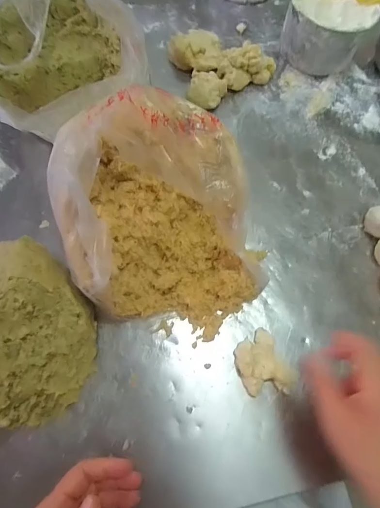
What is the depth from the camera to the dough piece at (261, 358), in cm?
38.0
